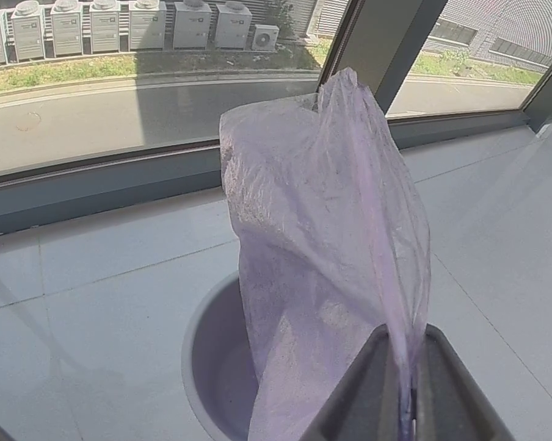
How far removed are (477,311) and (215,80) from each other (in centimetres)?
76.9

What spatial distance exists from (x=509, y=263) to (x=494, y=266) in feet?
0.225

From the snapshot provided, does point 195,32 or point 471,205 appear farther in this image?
point 471,205

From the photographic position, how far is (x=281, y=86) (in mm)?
681

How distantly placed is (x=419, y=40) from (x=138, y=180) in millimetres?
594

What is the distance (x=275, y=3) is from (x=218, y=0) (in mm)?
105

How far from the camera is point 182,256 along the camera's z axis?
2.048ft

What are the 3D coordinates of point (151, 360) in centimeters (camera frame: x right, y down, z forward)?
(-20.5, 21.9, 51.2)

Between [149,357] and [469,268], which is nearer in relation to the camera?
[149,357]

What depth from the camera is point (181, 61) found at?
55.3cm

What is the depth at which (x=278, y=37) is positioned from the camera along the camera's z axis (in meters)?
0.573

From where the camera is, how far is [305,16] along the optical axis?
548 mm

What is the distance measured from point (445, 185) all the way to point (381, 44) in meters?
0.557

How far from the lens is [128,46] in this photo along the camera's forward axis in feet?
1.627

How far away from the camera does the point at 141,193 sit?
64.5cm

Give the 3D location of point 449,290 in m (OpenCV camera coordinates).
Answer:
(0.390, 0.179, 0.666)

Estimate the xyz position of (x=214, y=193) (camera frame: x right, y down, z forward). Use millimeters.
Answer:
(-135, -55, 718)

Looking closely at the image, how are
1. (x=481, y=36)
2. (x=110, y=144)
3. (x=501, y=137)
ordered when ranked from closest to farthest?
1. (x=110, y=144)
2. (x=481, y=36)
3. (x=501, y=137)

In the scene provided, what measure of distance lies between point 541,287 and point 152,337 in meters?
0.960

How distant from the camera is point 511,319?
0.635m

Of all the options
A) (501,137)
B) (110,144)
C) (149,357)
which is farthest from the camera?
(501,137)

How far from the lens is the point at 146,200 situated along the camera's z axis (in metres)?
0.664

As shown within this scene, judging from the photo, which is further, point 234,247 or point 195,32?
point 234,247
